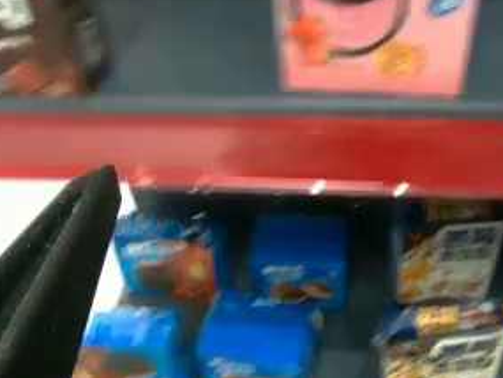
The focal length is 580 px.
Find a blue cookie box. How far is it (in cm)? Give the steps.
Location: (300, 241)
Opposite edges: (251, 261), (345, 261)
Apparent size = 345 - 251 = 94 px
True size ~ 10.4 cm
Depth = focal length * true size / apparent size = 580 * 10.4 / 94 = 64.2 cm
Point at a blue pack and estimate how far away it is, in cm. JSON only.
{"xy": [135, 354], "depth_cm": 57.0}
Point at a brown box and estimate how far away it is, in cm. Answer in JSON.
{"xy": [13, 43], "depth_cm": 29.6}
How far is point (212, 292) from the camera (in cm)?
68.2
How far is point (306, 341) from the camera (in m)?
0.56
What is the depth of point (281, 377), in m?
0.56
